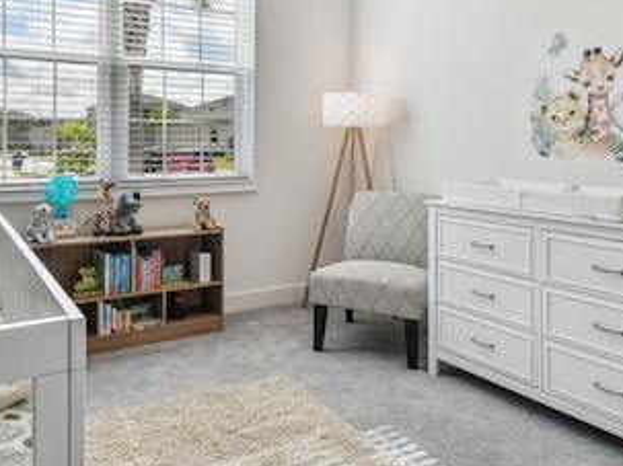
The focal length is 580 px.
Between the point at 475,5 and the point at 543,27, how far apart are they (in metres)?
0.42

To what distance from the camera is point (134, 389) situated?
2470 millimetres

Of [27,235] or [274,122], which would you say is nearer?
[27,235]

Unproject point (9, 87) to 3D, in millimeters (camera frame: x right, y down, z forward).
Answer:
(-1517, -728, 2663)

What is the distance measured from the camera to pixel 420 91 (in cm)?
338

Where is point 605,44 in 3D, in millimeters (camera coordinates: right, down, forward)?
(1232, -818, 2532)

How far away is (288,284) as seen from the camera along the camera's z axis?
3.74 m

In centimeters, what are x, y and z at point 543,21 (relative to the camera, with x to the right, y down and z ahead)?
(107, -100, 273)

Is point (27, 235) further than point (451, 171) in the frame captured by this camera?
No

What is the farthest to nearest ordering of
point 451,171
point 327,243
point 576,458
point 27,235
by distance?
1. point 327,243
2. point 451,171
3. point 27,235
4. point 576,458

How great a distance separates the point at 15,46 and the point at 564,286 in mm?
2640

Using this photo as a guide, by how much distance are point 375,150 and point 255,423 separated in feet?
6.73

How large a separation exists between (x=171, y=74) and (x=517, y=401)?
234 cm

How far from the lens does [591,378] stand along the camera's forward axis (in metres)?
2.17

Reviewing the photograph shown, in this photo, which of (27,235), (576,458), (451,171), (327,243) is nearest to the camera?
(576,458)

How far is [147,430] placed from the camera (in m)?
2.12

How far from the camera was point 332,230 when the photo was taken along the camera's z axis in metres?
3.93

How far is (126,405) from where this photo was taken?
2312mm

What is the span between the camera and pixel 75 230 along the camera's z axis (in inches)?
112

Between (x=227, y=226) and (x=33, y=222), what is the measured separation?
1134 mm

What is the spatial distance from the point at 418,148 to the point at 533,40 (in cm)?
89

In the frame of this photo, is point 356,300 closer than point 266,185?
Yes

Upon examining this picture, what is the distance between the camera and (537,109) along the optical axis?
2.81 meters
